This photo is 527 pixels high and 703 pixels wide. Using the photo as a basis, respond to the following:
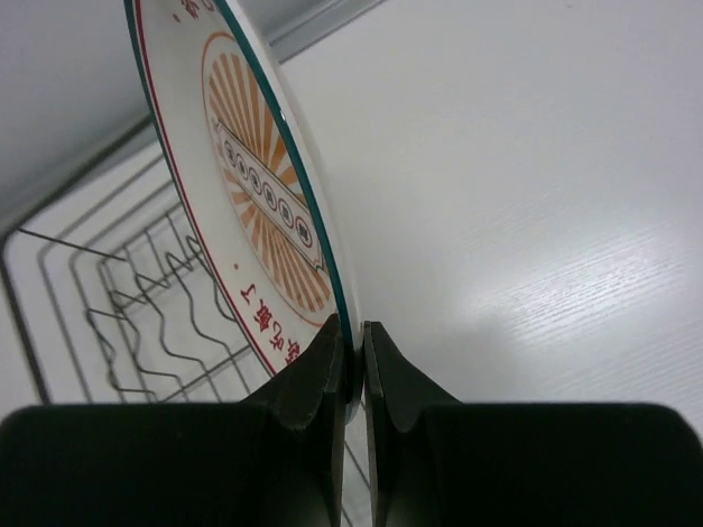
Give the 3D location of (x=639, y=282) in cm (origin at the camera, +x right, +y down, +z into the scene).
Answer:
(22.9, 1.5, 34.2)

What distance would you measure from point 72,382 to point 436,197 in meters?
0.45

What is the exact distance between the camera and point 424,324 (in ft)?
1.27

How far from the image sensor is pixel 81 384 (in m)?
0.49

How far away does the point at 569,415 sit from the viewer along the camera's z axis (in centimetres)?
3.3

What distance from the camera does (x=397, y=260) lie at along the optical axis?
1.328ft

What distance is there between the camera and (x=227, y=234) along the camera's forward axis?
8.88 inches

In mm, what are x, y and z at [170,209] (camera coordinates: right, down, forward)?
(-196, -59, 483)

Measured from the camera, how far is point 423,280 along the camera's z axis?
0.39 metres

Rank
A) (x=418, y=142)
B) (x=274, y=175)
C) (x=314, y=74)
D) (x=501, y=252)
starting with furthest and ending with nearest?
(x=314, y=74) → (x=418, y=142) → (x=501, y=252) → (x=274, y=175)

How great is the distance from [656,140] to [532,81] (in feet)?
0.38

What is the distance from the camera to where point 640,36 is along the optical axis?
0.37 meters

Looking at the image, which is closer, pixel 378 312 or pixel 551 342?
pixel 551 342

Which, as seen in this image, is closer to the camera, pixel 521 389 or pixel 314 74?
pixel 521 389

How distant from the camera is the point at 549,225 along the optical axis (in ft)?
1.21

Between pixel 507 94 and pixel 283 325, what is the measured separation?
1.030 feet

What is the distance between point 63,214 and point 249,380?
12.98 inches

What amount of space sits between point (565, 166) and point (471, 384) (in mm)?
203

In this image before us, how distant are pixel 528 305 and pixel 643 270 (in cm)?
9.1

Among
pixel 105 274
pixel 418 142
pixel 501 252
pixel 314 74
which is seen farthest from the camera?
pixel 105 274

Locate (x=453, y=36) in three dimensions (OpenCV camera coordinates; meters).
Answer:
(0.099, -0.221, 0.425)

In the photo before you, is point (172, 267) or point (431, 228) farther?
point (172, 267)

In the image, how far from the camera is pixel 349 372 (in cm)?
12.5
